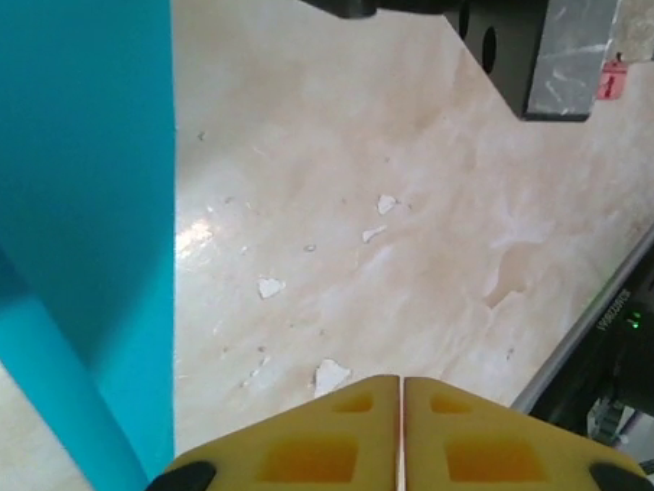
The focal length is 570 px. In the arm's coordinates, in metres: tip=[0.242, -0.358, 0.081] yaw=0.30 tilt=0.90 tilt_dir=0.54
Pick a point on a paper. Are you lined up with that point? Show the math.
Paper: pixel (77, 135)
Where the gripper would land if it went straight down: (187, 294)
Error right in the picture ≈ -0.019 m
Error up in the picture ≈ 0.040 m
Picture right, in the arm's axes = (cos(yaw), sin(yaw)) = (cos(0.30), sin(0.30)) = (0.955, 0.296)
Picture up, in the arm's axes = (-sin(yaw), cos(yaw)) = (-0.296, 0.955)
Move = error right × picture right + error up × picture up = -0.019 × (0.955, 0.296) + 0.040 × (-0.296, 0.955) = (-0.030, 0.033) m
Goal = tip + move = (0.242, -0.358) + (-0.030, 0.033) = (0.212, -0.325) m
Length of the move = √((-0.030)² + 0.033²) = 0.045 m
Lined up (within 0.02 m)? 0.045 ≥ 0.02, so no
